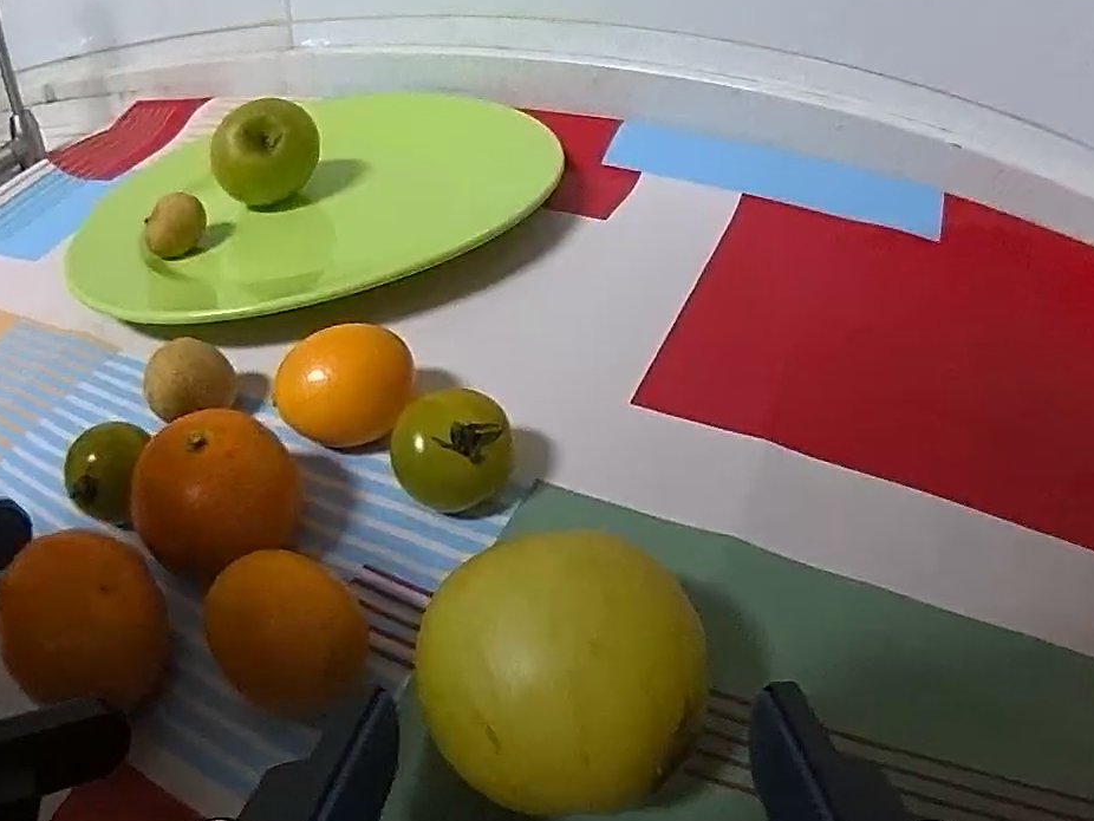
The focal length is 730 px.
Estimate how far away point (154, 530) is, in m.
0.141
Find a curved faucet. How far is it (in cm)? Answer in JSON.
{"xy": [27, 147], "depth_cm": 38.6}
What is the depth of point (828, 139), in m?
0.294
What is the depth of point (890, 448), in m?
0.194
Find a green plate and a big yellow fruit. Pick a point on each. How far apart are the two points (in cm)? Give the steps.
Green plate: pixel (421, 178), depth ≈ 29.5 cm
Big yellow fruit: pixel (559, 685), depth ≈ 10.2 cm
Gap across the image ≈ 17.9 cm
Depth gap = 29.5 - 10.2 = 19.3 cm
Straight-line distance = √(gap across the image² + depth gap²) = √(17.9² + 19.3²) = 26.3 cm
